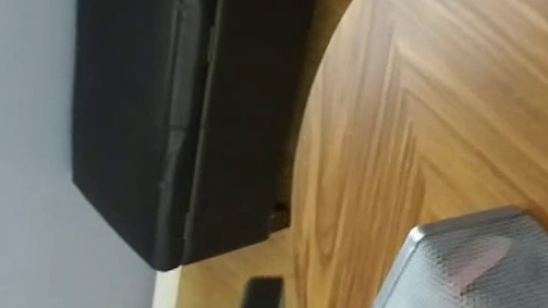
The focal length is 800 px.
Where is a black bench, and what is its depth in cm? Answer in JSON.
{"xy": [192, 37], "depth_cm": 171.8}
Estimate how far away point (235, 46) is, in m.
1.787
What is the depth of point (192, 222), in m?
2.033
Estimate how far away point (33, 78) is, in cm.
207.1
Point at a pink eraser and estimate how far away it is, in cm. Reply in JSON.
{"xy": [477, 262], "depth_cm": 37.2}
